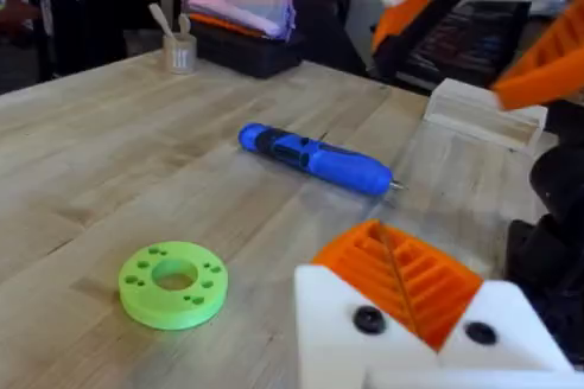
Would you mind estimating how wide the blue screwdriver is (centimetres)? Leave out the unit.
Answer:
4.3
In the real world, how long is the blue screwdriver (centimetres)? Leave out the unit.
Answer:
22.9
